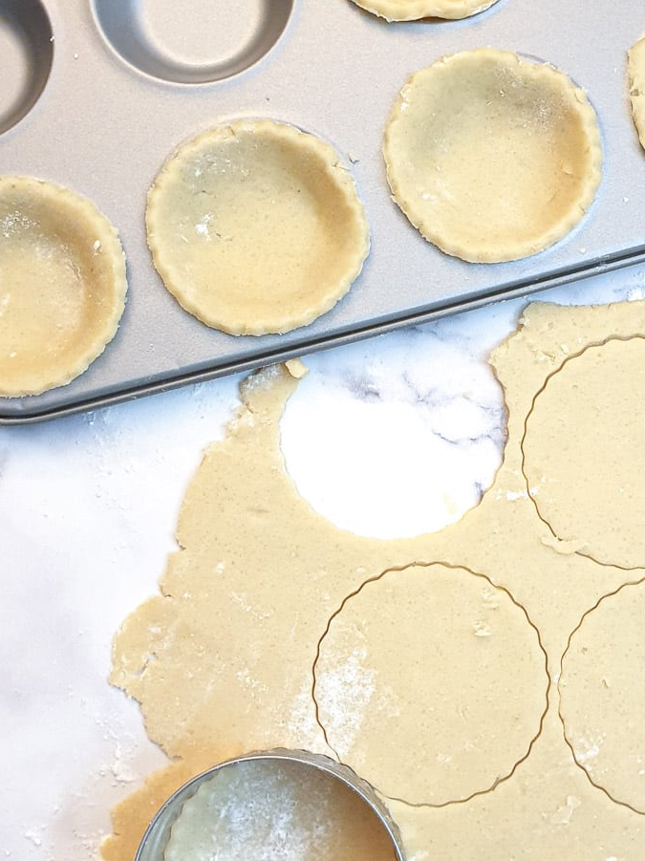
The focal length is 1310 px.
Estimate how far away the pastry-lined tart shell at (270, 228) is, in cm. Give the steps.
Edge pixels: (145, 227), (368, 227)
Actual size ≈ 7.6 cm
Size in pixels = 368 - 145 = 223 px
Depth = focal length × actual size / size in pixels = 1310 × 7.6 / 223 = 44.6 cm
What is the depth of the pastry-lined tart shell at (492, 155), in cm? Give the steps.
Edge pixels: (382, 155), (602, 155)
Actual size ≈ 7.6 cm
Size in pixels = 602 - 382 = 220 px
Depth = focal length × actual size / size in pixels = 1310 × 7.6 / 220 = 45.3 cm
